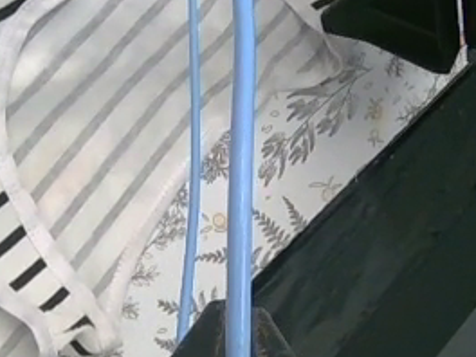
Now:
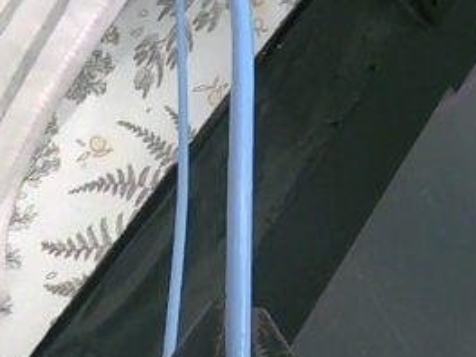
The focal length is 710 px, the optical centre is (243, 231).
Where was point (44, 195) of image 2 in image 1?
[167, 258]
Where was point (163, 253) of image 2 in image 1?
hidden
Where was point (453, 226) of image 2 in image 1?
out of view
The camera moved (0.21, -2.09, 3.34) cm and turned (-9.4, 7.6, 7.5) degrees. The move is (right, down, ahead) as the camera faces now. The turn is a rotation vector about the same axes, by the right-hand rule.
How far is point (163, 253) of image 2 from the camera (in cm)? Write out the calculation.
In image 1: hidden, so can't triangulate
Estimated depth ≈ 37.0 cm
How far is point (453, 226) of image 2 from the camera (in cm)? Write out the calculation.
In image 1: out of view, so can't triangulate
Estimated depth ≈ 49.5 cm
